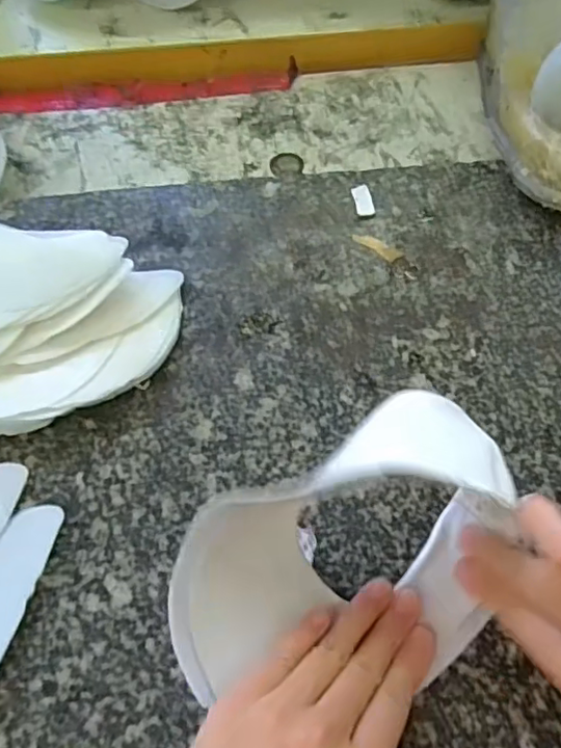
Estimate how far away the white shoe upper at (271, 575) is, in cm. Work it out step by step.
Opposite edges: (184, 534), (515, 534)
Real span ≈ 14.2 cm
Span in the image = 515 − 184 = 331 px
Focal length ≈ 610 px
Distance = focal length × real span / span in the image = 610 × 14.2 / 331 = 26.2 cm
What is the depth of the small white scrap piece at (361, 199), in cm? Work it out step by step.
Opposite edges: (358, 185), (367, 218)
Real span ≈ 2.3 cm
Span in the image = √((367 − 358)² + (218 − 185)²) = 34 px
Distance = focal length × real span / span in the image = 610 × 2.3 / 34 = 41.3 cm
